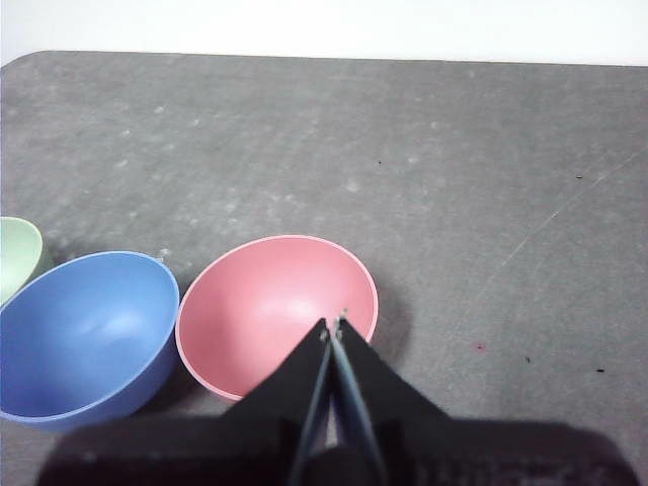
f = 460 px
Question: How far is the blue bowl from me, looking through this camera? Measure in cm.
Answer: 39.7 centimeters

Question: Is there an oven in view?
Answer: no

Question: Compute the norm of the vector from the green bowl at x=17, y=253 to the spot at pixel x=471, y=382. Measure in cm.
Answer: 43.9 centimeters

